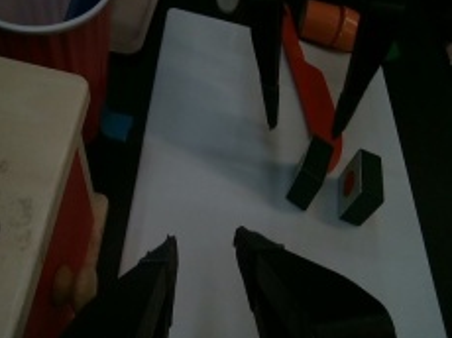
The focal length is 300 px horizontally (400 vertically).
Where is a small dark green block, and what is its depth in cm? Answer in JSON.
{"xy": [313, 169], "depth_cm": 23.3}
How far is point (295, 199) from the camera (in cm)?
25.5
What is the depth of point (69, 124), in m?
0.14
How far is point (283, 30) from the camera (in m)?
0.34
